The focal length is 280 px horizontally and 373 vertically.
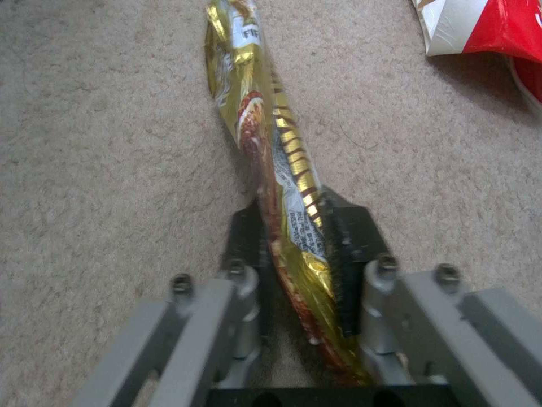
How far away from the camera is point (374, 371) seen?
0.09m

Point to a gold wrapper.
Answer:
[265, 147]

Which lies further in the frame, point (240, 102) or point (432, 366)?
point (240, 102)

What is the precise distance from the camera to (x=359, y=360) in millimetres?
97

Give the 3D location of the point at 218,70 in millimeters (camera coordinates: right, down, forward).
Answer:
(-26, -49, 133)

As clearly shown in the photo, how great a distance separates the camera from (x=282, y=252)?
0.11 m

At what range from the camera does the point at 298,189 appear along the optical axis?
0.366 ft

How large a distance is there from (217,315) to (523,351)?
2.78 inches

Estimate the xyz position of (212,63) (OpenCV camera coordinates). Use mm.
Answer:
(-30, -53, 137)

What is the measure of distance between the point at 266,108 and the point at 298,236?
0.140 feet

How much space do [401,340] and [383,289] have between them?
11mm

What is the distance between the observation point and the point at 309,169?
0.12m

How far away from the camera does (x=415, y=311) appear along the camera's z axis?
0.233 ft

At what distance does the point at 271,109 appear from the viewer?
0.397 ft

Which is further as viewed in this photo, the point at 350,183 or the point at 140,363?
the point at 350,183

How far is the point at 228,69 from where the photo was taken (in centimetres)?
12.4

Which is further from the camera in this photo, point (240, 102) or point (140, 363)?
point (240, 102)

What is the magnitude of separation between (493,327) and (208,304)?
0.07 m
